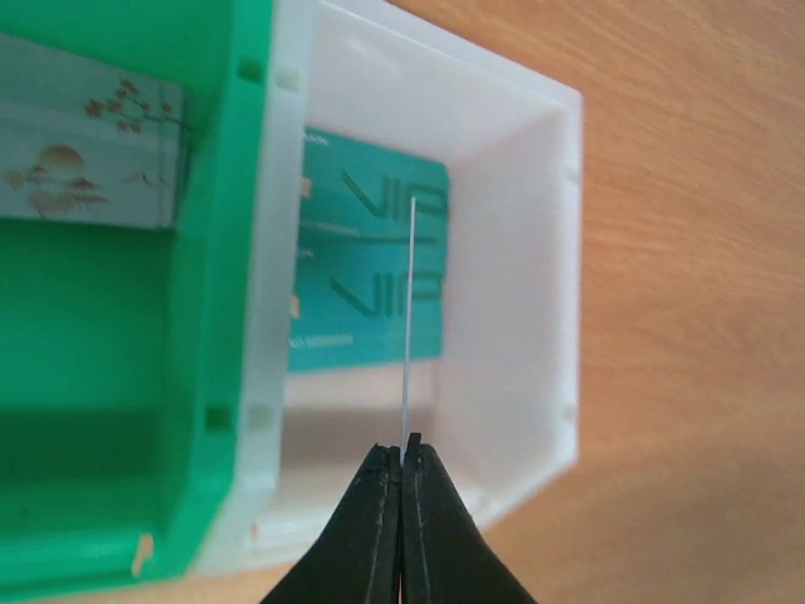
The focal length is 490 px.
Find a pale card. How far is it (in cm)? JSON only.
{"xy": [88, 157], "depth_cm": 16.2}
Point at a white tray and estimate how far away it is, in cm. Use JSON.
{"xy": [528, 315], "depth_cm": 19.2}
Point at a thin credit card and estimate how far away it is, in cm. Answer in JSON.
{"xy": [410, 327], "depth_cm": 22.5}
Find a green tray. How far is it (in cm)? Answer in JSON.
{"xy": [233, 252], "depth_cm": 12.1}
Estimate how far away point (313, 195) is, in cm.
20.5
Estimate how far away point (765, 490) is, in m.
0.389
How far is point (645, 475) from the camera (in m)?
0.317
